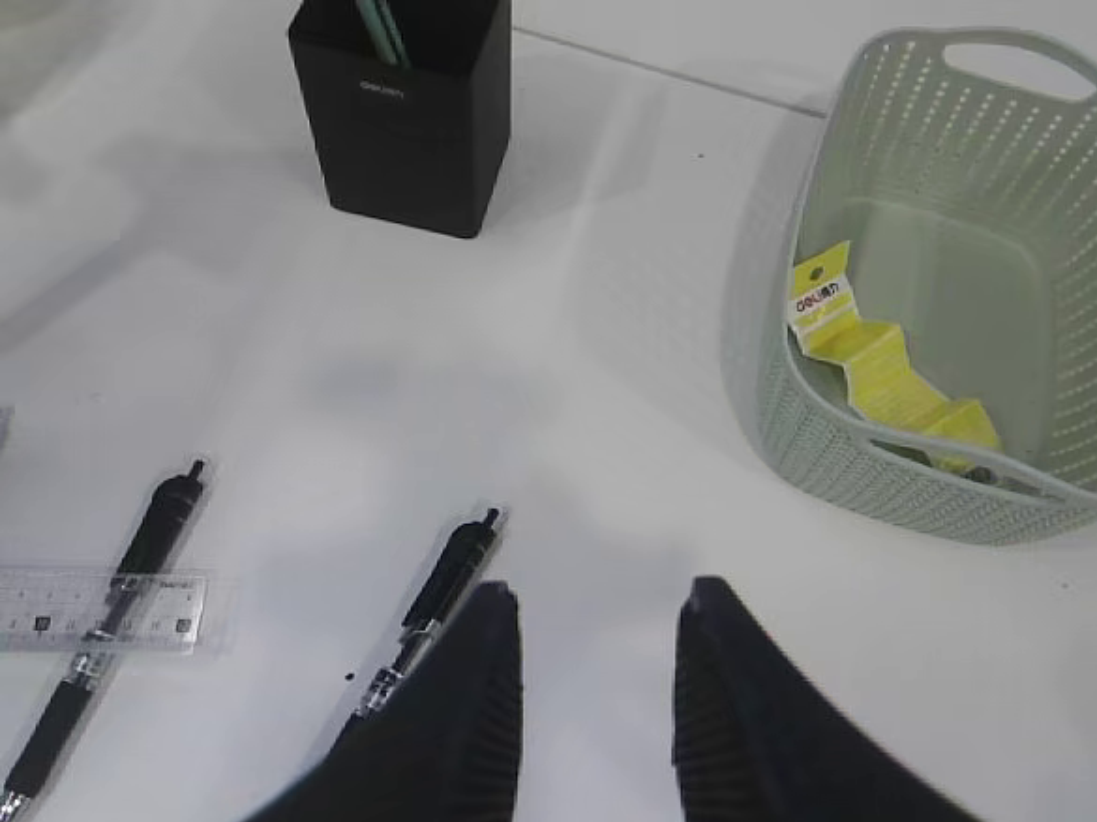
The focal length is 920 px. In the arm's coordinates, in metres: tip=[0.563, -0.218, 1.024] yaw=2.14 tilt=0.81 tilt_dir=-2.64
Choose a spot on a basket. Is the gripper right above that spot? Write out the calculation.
Basket: at (1019, 220)
Spot straight below the gripper: (540, 725)
Offset right in the image ≈ 0.237 m
Offset up in the image ≈ 0.237 m
Image right, in the arm's axes = (cos(yaw), sin(yaw)) = (cos(2.14), sin(2.14)) = (-0.539, 0.842)
Image up, in the arm's axes = (-sin(yaw), cos(yaw)) = (-0.842, -0.539)
Move = offset right · image right + offset up · image up = 0.237 · (-0.539, 0.842) + 0.237 · (-0.842, -0.539) = (-0.327, 0.072) m
Goal = tip + move = (0.563, -0.218) + (-0.327, 0.072) = (0.236, -0.146) m
Distance to move = √((-0.327)² + 0.072²) = 0.335 m
Lined up (within 0.02 m)? 0.335 ≥ 0.02, so no
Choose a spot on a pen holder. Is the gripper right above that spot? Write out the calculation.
Pen holder: at (409, 141)
Spot straight below the gripper: (540, 725)
Offset right in the image ≈ -0.058 m
Offset up in the image ≈ 0.234 m
Image right, in the arm's axes = (cos(yaw), sin(yaw)) = (cos(2.14), sin(2.14)) = (-0.539, 0.842)
Image up, in the arm's axes = (-sin(yaw), cos(yaw)) = (-0.842, -0.539)
Move = offset right · image right + offset up · image up = -0.058 · (-0.539, 0.842) + 0.234 · (-0.842, -0.539) = (-0.166, -0.175) m
Goal = tip + move = (0.563, -0.218) + (-0.166, -0.175) = (0.397, -0.393) m
Distance to move = √((-0.166)² + (-0.175)²) = 0.241 m
Lined up (within 0.02 m)? 0.241 ≥ 0.02, so no
